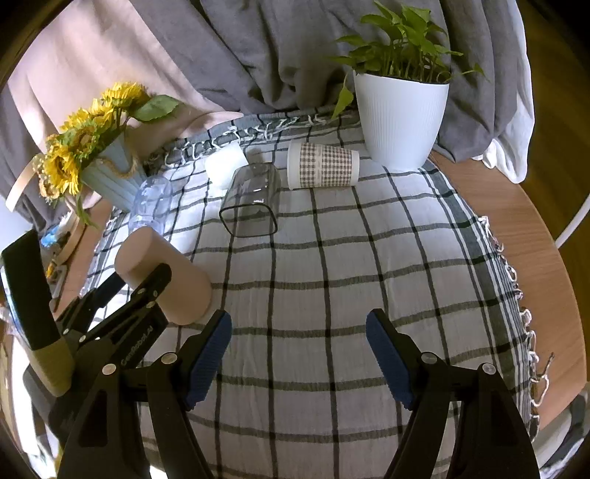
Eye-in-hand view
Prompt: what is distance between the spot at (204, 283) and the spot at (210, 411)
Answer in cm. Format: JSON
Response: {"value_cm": 14.5}

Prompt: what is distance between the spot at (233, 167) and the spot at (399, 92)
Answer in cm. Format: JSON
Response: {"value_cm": 25.8}

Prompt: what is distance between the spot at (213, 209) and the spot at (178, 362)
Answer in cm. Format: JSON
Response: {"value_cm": 30.6}

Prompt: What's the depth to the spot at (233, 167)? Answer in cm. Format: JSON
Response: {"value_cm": 32.1}

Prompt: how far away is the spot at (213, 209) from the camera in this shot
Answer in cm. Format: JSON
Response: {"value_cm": 34.0}

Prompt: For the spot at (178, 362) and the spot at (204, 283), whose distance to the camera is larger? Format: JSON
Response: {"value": "spot at (204, 283)"}

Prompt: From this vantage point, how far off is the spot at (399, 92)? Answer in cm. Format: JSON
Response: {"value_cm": 20.1}

